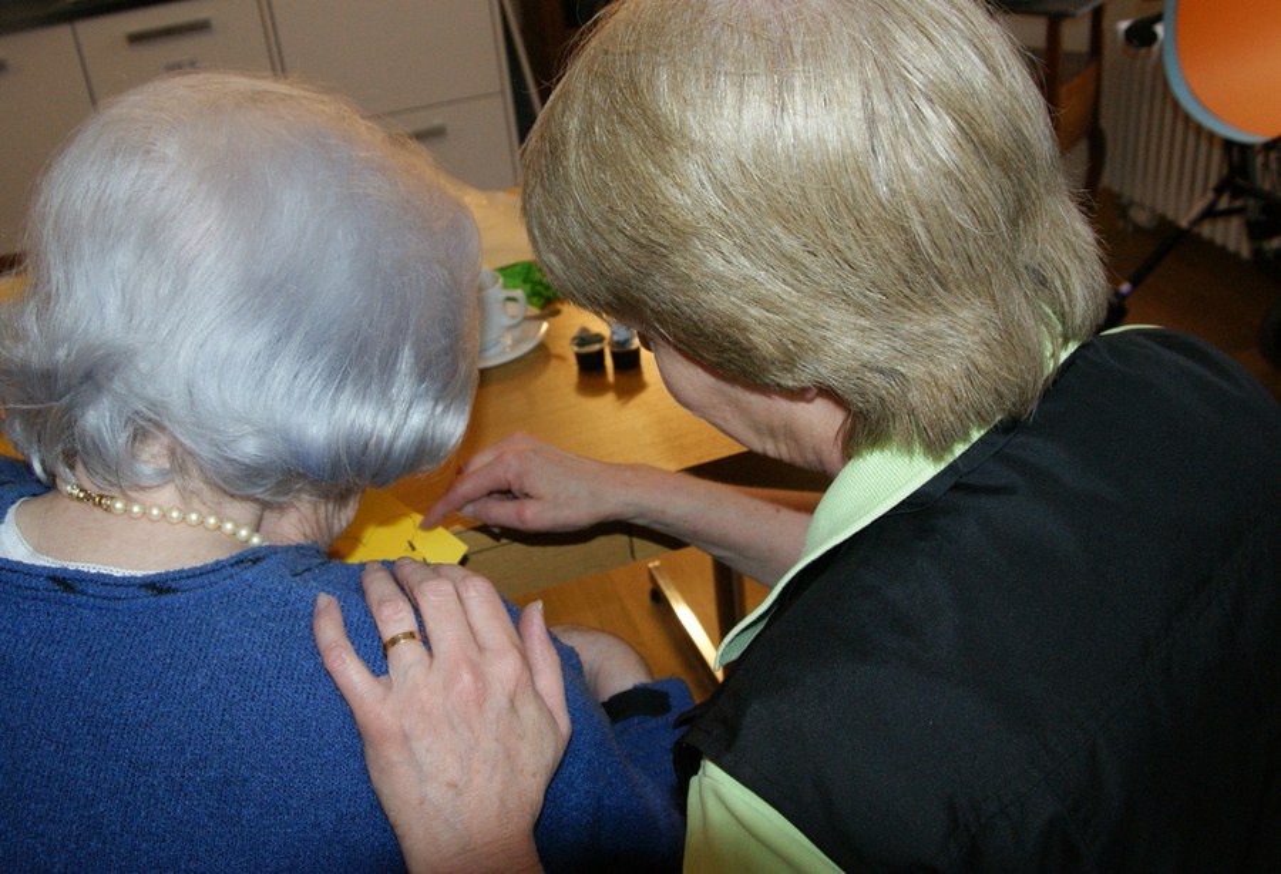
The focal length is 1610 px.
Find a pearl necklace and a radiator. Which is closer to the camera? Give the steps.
Pearl necklace: pixel (161, 513), depth ~ 103.3 cm
Radiator: pixel (1157, 147), depth ~ 285.1 cm
Comparison: 103.3 < 285.1
Answer: pearl necklace
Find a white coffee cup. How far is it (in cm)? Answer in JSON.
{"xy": [498, 308], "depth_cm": 153.8}
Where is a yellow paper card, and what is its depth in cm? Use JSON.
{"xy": [393, 534], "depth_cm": 130.2}
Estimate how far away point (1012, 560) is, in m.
0.98
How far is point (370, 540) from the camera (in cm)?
129.6
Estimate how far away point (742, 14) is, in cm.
96.8
